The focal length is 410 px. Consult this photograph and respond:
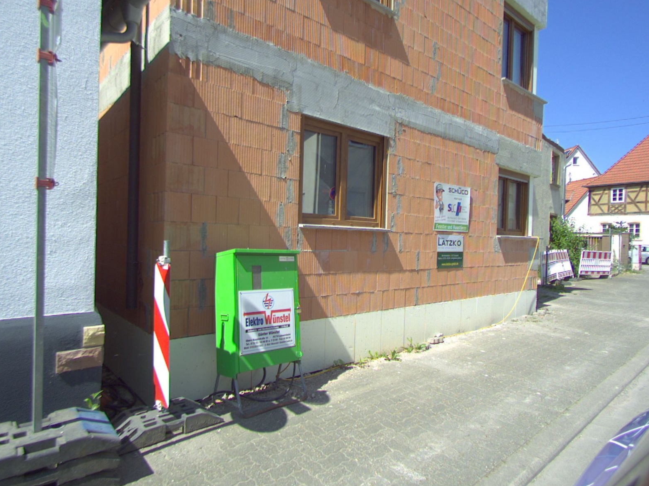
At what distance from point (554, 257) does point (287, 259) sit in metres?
13.0

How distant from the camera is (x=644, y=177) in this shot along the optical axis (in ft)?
116

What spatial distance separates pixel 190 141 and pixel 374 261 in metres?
2.78

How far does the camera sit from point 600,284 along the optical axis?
47.6 ft

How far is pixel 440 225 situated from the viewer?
20.6 ft

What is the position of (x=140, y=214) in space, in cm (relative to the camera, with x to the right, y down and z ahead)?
(-173, -26, 373)

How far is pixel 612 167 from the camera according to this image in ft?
125

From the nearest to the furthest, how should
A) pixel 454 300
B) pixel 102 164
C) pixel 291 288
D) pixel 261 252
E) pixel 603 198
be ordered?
pixel 102 164
pixel 261 252
pixel 291 288
pixel 454 300
pixel 603 198

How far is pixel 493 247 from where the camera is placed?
24.4ft

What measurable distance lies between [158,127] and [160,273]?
4.59ft

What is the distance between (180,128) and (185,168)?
1.10ft

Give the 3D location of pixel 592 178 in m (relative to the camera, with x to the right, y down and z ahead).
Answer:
(28.59, -6.64, 46.21)

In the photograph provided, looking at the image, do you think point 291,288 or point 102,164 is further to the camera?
point 291,288

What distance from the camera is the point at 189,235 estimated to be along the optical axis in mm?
3647

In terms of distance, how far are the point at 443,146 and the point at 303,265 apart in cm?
316

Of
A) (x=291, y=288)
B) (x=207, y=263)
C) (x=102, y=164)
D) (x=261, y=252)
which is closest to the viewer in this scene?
(x=102, y=164)

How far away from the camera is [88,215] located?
10.0 feet

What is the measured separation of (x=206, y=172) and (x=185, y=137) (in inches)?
13.9

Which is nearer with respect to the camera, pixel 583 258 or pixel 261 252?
pixel 261 252

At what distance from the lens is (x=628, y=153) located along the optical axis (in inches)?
1497

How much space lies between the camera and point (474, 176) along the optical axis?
6969 mm

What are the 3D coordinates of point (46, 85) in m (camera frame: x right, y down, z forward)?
(-1.58, -0.87, 2.22)

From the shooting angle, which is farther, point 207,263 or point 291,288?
point 291,288
